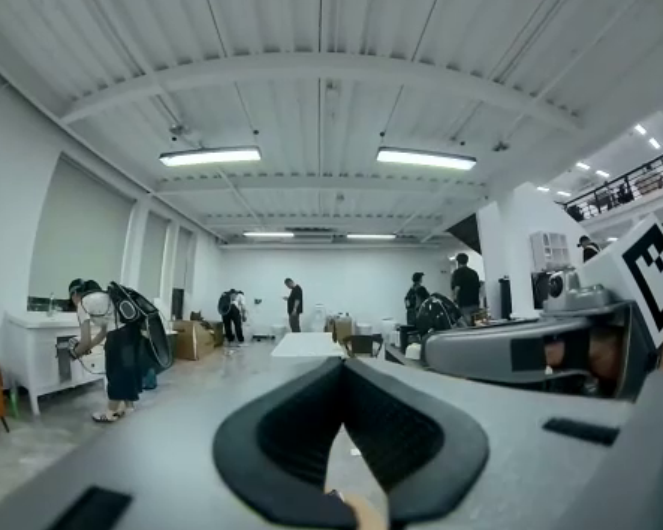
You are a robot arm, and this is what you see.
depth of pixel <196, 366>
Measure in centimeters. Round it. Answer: Roughly 317 centimeters.
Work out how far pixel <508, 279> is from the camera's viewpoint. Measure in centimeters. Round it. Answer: 329 centimeters, roughly.
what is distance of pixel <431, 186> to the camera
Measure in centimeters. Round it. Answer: 330 centimeters, roughly.
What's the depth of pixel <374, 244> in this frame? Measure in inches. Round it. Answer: Depth: 207 inches.
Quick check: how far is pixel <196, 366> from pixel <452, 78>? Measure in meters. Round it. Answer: Around 4.73 meters, point to point.
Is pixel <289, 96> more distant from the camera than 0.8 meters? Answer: yes
